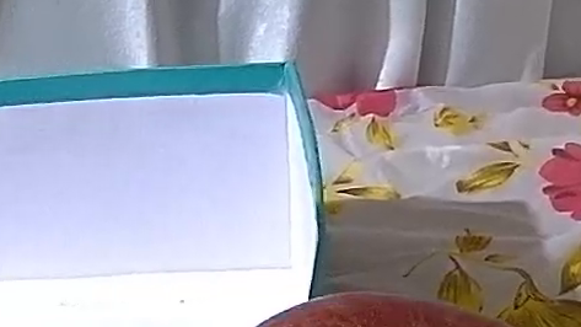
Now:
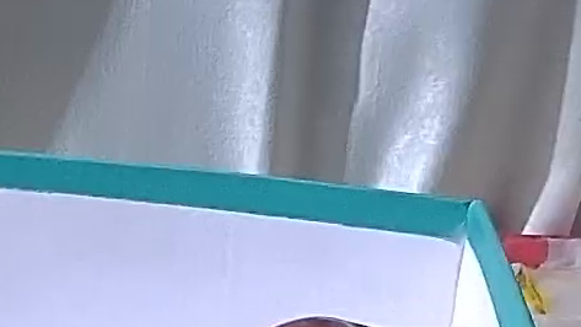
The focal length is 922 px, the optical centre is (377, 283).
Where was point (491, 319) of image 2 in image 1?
[299, 139]
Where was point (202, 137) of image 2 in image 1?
[101, 47]
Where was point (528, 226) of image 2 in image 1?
[380, 83]
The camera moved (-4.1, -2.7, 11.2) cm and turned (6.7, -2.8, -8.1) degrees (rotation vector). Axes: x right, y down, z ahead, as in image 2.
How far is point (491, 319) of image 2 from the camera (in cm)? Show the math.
In image 1: (299, 139)
Lens distortion: small
Without the rotation = (299, 139) rotated by (-6.7, 2.8, 8.1) degrees = (358, 242)
Disparity in x = 358 - 491 = -133 px
Pixels from centre = 358 - 377 = -19 px
Depth = (focal length * move right - pixels from centre * move ahead) / disparity = (922 * (-4.1) - (-19) * 11.2) / (-133) = (-3780.2 - (-212.8)) / (-133) = -3567.4 / (-133) = 26.8 cm
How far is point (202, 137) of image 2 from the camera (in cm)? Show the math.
In image 1: (101, 47)
Lens distortion: too large to triangulate
Depth by eye: about 46.4 cm
